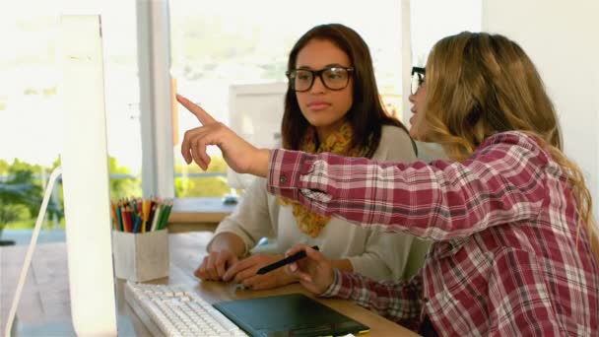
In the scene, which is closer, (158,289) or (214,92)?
(158,289)

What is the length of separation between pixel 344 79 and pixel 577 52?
1108mm

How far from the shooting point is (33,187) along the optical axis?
15.1 ft

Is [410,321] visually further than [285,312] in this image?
Yes

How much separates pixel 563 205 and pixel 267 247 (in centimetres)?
100

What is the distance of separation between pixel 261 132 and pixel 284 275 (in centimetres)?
145

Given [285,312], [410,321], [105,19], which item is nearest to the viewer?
[285,312]

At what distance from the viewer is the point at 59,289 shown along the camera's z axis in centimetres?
152

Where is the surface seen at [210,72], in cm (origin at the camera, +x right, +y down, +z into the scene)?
(-55, -60, 417)

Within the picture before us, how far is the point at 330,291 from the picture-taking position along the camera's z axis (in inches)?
51.1

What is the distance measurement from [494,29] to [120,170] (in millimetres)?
2500

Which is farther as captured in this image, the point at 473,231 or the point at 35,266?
the point at 35,266

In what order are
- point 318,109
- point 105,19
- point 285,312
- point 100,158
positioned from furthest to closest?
point 105,19
point 318,109
point 285,312
point 100,158

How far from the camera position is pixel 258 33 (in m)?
4.13

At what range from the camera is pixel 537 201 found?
1007 mm

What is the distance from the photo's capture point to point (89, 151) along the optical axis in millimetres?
738

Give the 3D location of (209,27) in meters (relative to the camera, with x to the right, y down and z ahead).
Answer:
(-0.56, -0.88, 4.16)

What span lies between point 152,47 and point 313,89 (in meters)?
2.58

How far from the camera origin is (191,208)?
2.87 meters

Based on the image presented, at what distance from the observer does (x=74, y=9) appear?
419cm

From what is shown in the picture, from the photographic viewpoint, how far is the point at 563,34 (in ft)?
8.00

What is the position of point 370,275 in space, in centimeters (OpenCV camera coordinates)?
(17, 25, 155)

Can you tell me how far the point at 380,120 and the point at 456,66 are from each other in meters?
0.61
